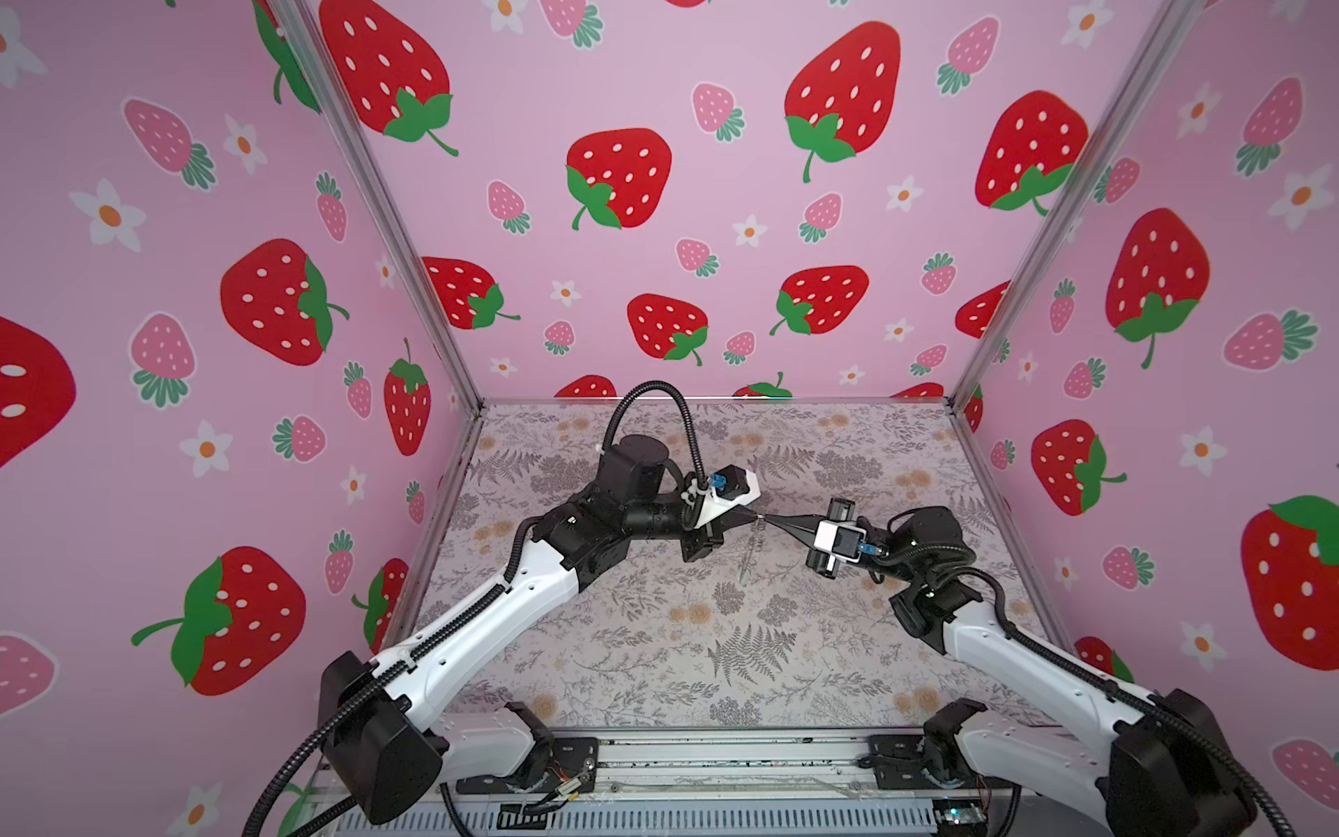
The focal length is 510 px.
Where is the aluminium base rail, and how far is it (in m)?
(676, 766), 0.767 m
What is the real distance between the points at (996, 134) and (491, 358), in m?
1.064
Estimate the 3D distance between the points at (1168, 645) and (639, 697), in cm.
75.8
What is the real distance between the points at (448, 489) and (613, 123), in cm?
80.9
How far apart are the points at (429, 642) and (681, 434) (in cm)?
79.8
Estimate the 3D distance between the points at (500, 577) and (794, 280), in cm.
82.3
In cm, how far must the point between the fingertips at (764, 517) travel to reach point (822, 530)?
11.3
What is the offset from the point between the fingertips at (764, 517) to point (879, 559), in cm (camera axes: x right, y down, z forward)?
11.0, 3.1, -11.6
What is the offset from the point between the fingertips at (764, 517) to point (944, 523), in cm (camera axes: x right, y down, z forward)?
19.4, -0.5, -9.0
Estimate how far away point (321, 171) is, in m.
0.770
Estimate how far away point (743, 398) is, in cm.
127.6
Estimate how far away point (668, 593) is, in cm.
93.3
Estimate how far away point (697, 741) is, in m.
0.787
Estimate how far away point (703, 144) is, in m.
0.840
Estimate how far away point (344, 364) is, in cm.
82.0
